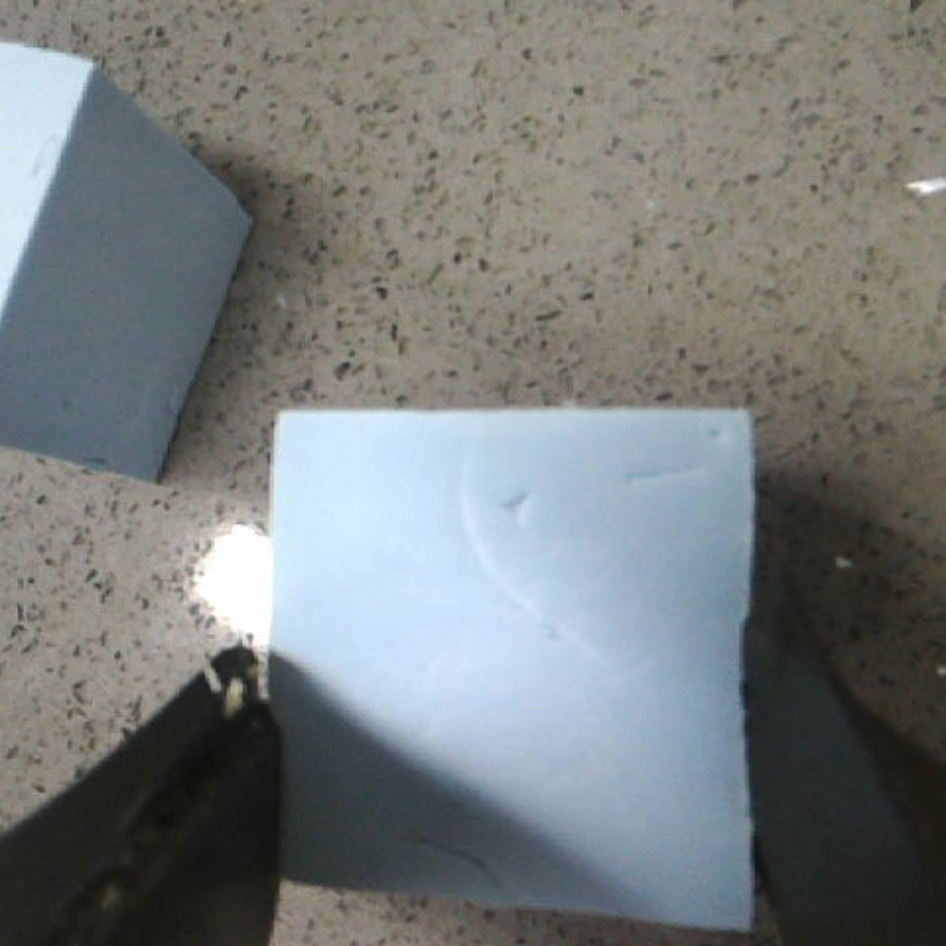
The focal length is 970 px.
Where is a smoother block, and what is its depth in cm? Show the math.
Pixel: (513, 590)
Endpoints: (512, 412), (512, 903)
Span in the image = 903 - 412 = 491 px
Real span ~ 5.7 cm
Distance = focal length * real span / span in the image = 970 * 5.7 / 491 = 11.3 cm
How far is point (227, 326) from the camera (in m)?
0.201
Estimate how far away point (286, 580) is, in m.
0.119
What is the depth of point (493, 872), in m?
0.113
